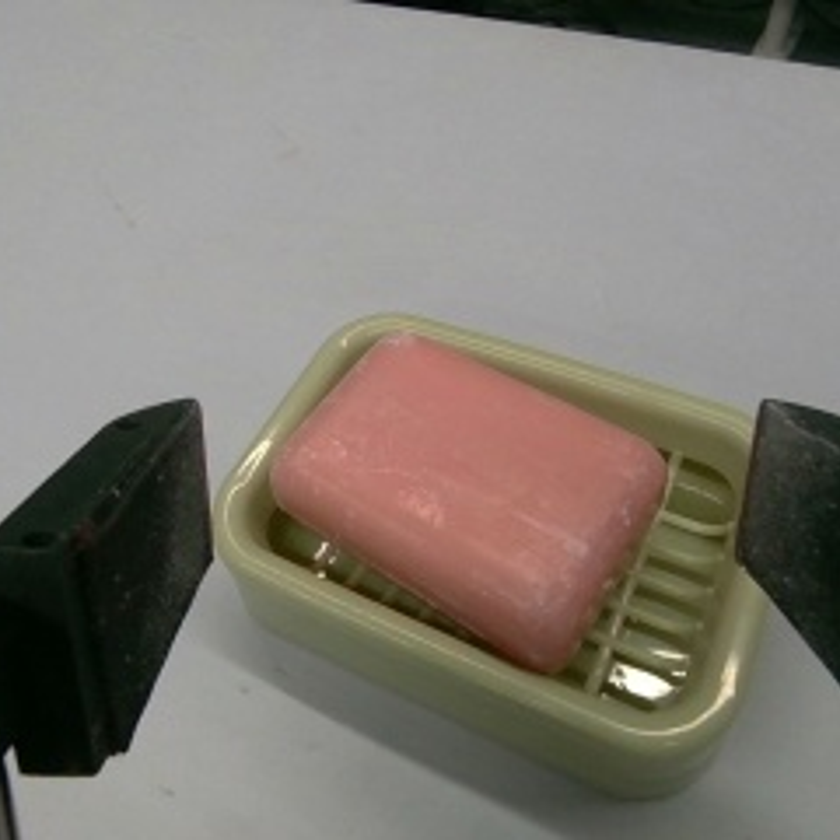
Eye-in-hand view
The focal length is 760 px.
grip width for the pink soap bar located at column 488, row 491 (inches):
2.0
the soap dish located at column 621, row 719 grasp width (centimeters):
12.0
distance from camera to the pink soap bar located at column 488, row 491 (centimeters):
16.0
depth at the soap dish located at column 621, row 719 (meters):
0.142
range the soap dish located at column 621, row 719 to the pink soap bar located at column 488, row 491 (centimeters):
5.0
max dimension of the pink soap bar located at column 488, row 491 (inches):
3.0
